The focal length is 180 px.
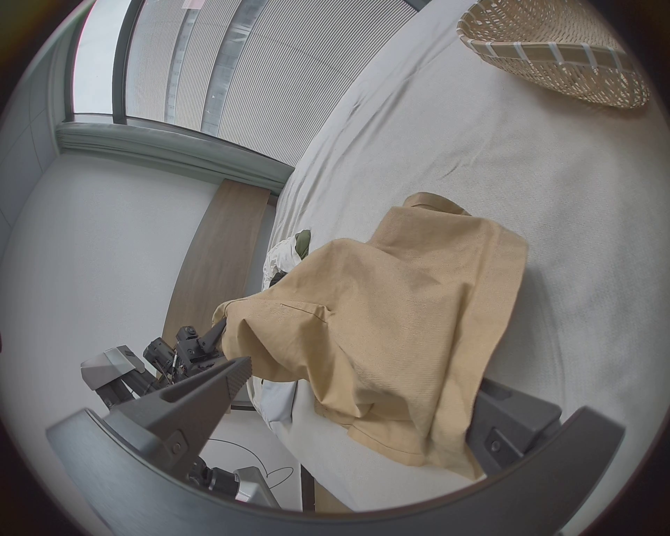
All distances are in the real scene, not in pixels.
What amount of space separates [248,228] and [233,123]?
74.6cm

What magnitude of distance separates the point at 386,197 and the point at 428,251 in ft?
0.556

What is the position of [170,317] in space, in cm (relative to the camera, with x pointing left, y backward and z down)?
(84.1, -71.2, 25.0)

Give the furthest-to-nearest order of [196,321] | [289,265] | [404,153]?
[196,321] > [289,265] > [404,153]

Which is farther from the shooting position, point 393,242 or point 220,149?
point 220,149

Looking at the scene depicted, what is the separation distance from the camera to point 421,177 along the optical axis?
8.18 inches

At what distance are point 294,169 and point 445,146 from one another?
125.4 cm

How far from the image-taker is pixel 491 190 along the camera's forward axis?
4.98 inches

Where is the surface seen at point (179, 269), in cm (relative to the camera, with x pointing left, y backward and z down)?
(90.0, -84.8, 0.3)

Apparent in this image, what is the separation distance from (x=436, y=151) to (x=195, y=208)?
1423 mm

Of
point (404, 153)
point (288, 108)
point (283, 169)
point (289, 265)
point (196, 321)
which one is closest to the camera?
point (404, 153)

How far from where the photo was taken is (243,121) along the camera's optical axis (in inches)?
36.06

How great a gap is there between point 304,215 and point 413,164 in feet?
1.455

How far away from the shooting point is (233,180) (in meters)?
1.207

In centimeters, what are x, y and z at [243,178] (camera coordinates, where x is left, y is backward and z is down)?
(68.0, -118.3, -67.2)

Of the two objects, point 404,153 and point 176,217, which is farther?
point 176,217

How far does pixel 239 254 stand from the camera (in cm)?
102.7

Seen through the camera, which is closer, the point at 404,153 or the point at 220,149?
the point at 404,153

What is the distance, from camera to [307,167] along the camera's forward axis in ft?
2.632

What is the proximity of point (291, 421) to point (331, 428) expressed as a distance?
0.188 metres

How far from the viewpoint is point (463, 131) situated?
0.153 metres

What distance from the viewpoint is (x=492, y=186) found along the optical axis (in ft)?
0.414

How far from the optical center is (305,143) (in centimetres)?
109.3
